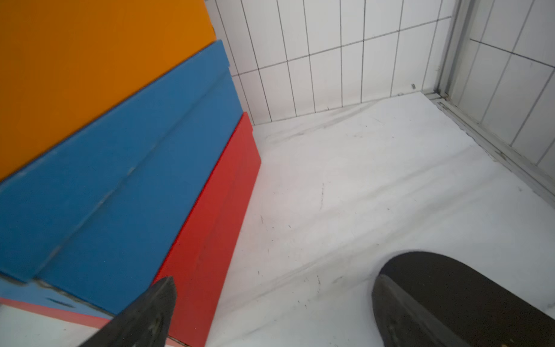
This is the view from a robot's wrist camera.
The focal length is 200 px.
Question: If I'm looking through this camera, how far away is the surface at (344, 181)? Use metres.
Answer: 0.374 metres

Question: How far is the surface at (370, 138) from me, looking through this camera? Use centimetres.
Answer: 44.8 centimetres

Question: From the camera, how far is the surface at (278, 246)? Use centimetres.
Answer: 30.8 centimetres

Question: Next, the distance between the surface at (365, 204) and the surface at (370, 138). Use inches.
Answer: 7.1 inches

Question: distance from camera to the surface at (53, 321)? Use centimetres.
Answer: 30.2 centimetres

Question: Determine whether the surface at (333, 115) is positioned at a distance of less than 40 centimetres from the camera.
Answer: no

